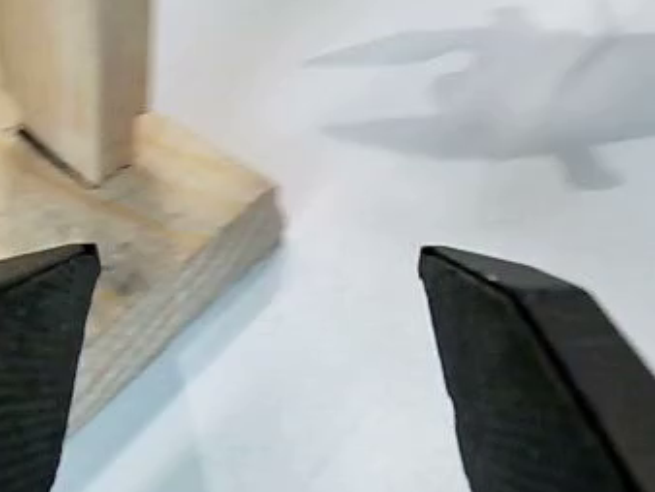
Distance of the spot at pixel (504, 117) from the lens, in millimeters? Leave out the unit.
211

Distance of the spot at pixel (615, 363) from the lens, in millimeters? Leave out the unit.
65

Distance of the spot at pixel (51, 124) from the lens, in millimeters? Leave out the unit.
144

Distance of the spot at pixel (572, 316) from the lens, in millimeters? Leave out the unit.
71

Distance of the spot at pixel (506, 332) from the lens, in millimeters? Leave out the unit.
73

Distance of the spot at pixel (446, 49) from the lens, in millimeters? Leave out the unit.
235

